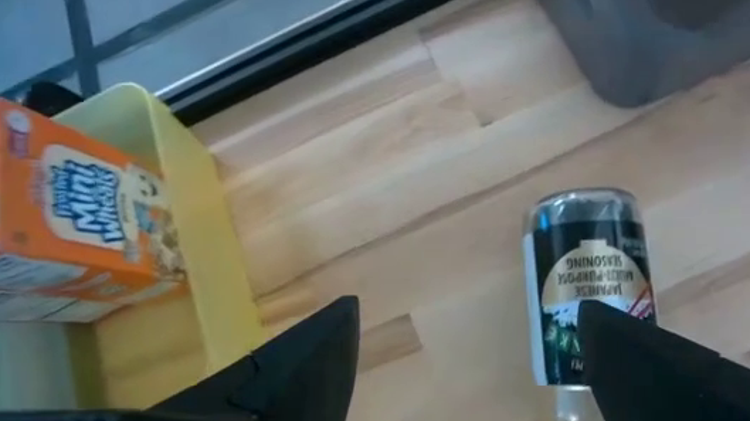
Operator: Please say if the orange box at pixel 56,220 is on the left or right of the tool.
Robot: left
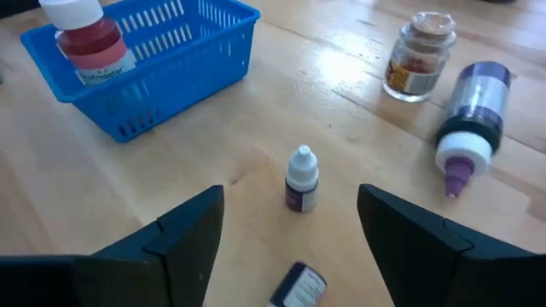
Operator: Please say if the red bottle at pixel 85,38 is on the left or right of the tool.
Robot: left
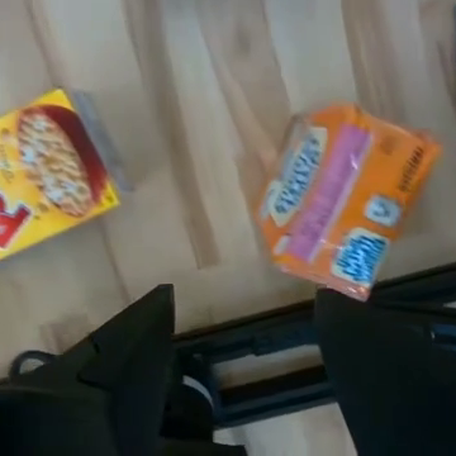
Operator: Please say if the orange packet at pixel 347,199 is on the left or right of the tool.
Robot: right
